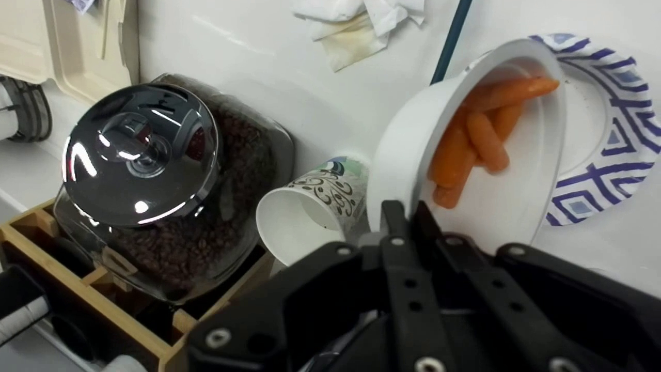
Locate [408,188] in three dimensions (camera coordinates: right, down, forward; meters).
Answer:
(0.032, 0.001, 0.159)

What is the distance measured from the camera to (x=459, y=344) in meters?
0.085

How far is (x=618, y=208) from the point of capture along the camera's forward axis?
0.311m

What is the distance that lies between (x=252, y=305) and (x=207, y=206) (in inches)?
10.04

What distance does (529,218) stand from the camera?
0.794ft

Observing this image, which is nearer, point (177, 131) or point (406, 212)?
point (406, 212)

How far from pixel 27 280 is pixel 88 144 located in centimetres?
21.4

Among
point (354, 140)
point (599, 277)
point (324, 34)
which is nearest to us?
point (599, 277)

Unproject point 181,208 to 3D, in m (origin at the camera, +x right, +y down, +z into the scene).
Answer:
(-0.118, 0.016, 0.294)

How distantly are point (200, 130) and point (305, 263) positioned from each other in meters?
0.233

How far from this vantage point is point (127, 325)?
38.7 centimetres

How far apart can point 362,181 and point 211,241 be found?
0.524 feet

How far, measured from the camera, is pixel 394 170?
17.1 cm

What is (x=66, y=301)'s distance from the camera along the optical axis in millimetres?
406

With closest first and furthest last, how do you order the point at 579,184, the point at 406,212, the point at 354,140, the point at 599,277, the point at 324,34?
the point at 599,277 < the point at 406,212 < the point at 579,184 < the point at 324,34 < the point at 354,140

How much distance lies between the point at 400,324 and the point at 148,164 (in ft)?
0.922

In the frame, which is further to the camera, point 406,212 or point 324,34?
point 324,34

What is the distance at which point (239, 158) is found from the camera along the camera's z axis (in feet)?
1.096

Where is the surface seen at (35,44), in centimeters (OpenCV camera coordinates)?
(-42.7, -20.5, 54.4)

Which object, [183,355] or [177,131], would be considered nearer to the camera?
[183,355]

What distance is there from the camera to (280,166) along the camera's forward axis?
0.397 metres

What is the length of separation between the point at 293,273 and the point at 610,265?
0.343 m

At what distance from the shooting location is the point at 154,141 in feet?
1.014
